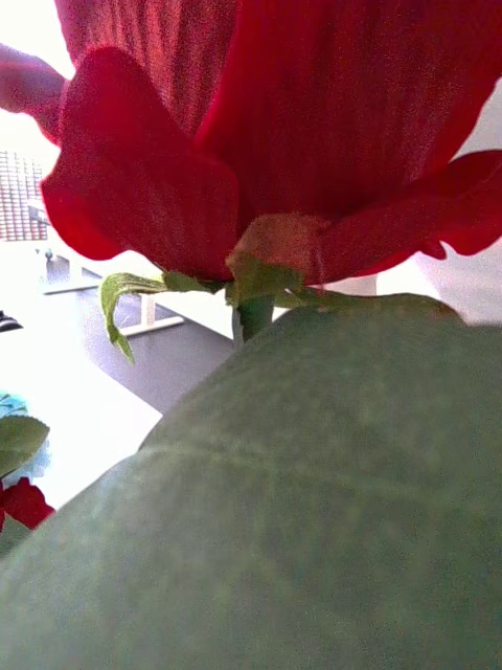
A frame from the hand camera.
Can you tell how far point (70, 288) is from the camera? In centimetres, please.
~354.8 cm
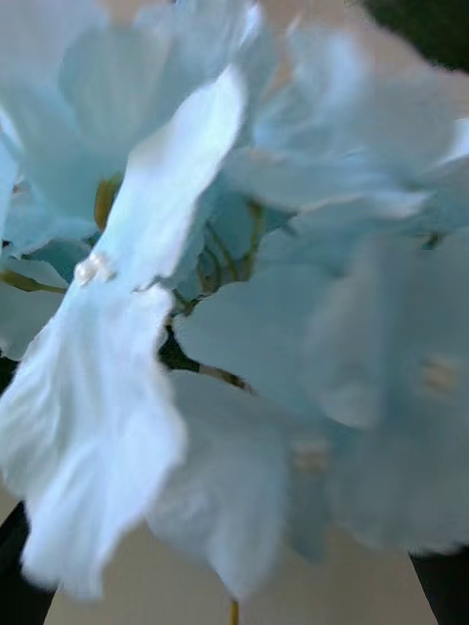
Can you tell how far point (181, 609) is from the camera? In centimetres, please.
~13.3 cm
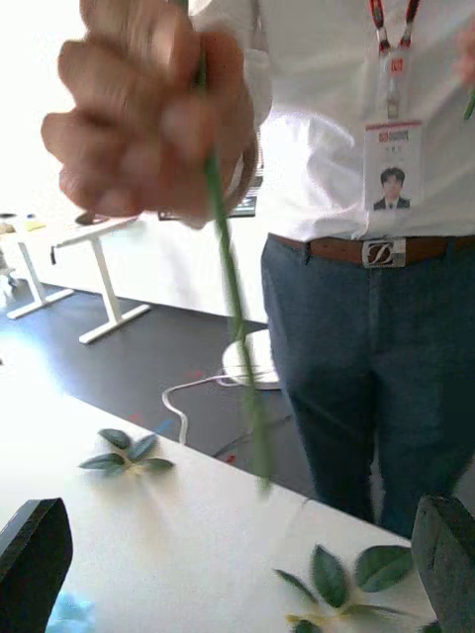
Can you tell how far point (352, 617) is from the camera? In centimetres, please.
~32.9 cm
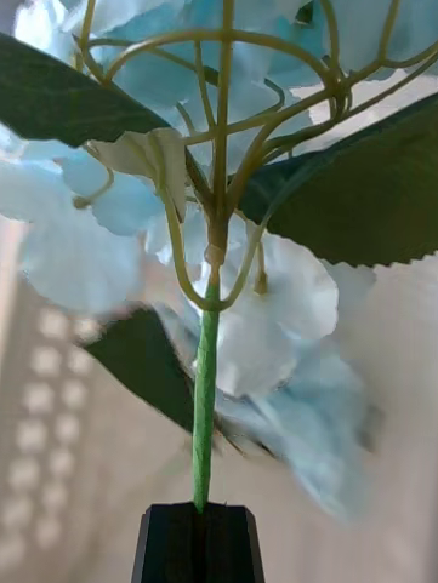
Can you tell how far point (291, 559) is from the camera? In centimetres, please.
~32.3 cm
